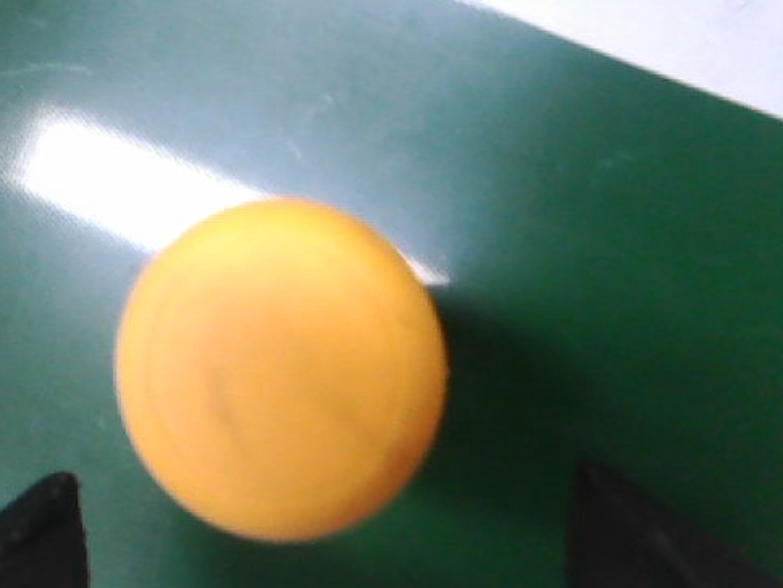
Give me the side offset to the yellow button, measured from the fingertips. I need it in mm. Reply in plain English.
8 millimetres left, approximately.

